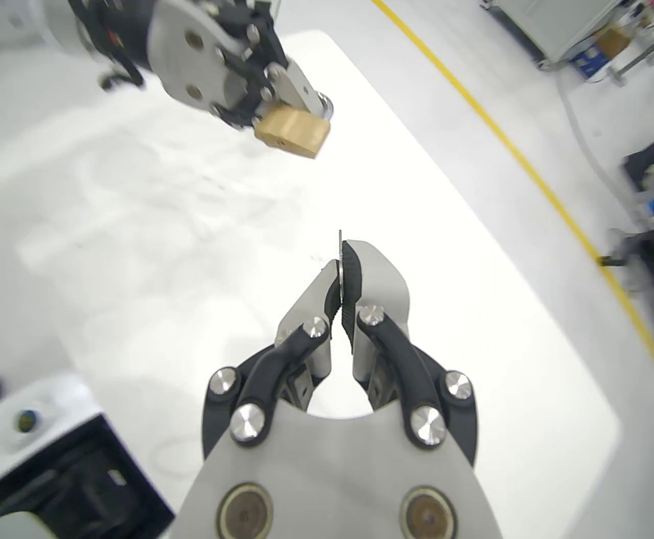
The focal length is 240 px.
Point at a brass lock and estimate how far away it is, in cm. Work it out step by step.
Position in the image: (293, 130)
Opposite edges: (284, 151), (298, 109)
Apparent span = sqrt((298 - 284)^2 + (151 - 109)^2) = 44 px
Real span ≈ 2.9 cm
Distance from the camera = focal length * real span / apparent span = 240 * 2.9 / 44 = 15.8 cm
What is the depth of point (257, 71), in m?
0.14
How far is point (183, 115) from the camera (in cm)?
35.3
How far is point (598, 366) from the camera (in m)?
1.32
